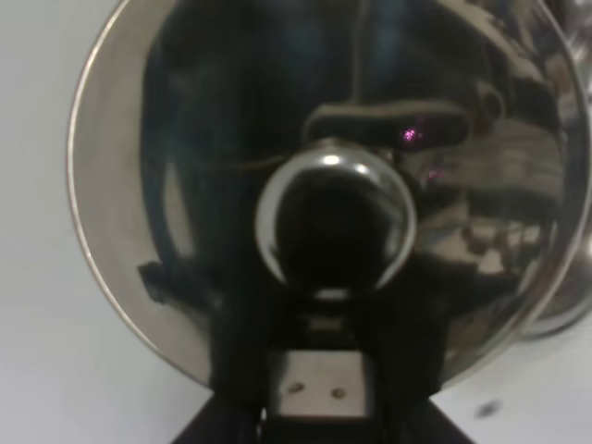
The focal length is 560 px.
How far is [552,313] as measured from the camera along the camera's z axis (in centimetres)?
29.7

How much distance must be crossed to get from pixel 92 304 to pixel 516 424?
0.29 m

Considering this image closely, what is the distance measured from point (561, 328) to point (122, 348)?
0.30m

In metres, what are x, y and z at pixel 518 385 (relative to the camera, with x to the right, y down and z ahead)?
(0.120, 0.088, 0.313)

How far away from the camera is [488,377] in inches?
12.70

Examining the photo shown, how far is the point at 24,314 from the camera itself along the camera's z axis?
16.12 inches

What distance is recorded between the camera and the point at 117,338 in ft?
1.39

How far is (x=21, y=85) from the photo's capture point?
1.450 feet

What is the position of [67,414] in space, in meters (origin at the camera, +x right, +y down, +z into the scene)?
(-0.163, 0.132, 0.395)

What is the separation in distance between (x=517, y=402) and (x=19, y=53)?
1.439 ft

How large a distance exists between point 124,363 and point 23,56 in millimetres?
254

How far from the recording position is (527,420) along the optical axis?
0.31 metres

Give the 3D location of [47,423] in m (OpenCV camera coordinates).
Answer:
(-0.173, 0.135, 0.388)

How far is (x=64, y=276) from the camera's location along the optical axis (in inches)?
15.94

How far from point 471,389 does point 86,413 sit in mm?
269

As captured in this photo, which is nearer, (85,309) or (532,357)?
(532,357)

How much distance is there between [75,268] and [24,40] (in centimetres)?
19.7

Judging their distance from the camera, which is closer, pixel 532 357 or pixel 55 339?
pixel 532 357

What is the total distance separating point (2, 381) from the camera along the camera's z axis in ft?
1.31

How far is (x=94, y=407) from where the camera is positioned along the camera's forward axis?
1.363 ft

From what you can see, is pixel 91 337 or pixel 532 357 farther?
pixel 91 337
